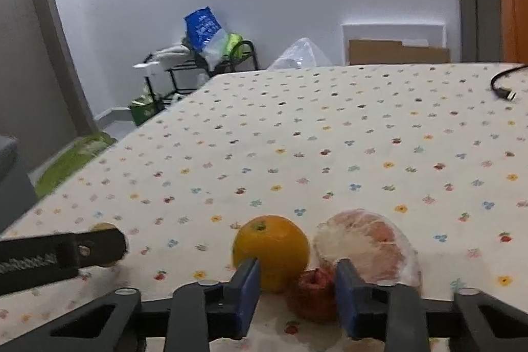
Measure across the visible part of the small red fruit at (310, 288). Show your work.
Actual span ≈ 2.4 cm
Opposite edges: (309, 270), (312, 322)
Span in the image = √((312 − 309)² + (322 − 270)²) = 52 px
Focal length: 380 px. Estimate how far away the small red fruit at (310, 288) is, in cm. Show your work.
Depth = focal length × actual span ÷ span in the image = 380 × 2.4 ÷ 52 = 17.5 cm
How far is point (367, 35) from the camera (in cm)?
157.2
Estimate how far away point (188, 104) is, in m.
0.449
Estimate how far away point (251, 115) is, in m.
0.386
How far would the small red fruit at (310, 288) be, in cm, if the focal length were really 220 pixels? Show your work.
Depth = focal length × actual span ÷ span in the image = 220 × 2.4 ÷ 52 = 10.2 cm
